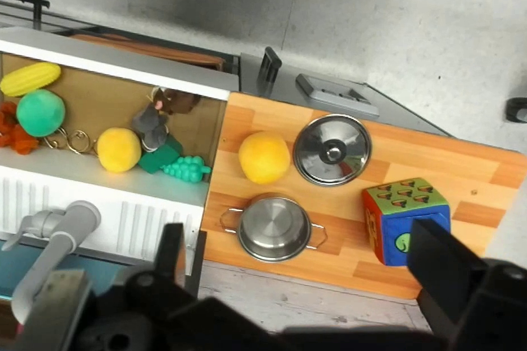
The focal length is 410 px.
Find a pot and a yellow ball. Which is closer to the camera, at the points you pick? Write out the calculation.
Pot: at (273, 231), depth ≈ 58.2 cm
Yellow ball: at (263, 149), depth ≈ 49.0 cm
Comparison: 49.0 < 58.2
Closer: yellow ball
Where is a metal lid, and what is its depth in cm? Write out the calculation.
Location: (333, 144)
Edges: (332, 114), (332, 185)
Span in pixels = 185 − 114 = 71 px
True span ≈ 9.2 cm
Depth = focal length × true span / span in pixels = 410 × 9.2 / 71 = 53.1 cm
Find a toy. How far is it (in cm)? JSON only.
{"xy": [401, 201], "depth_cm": 48.9}
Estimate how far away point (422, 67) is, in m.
1.028
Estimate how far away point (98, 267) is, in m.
0.546
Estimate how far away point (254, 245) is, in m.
0.585
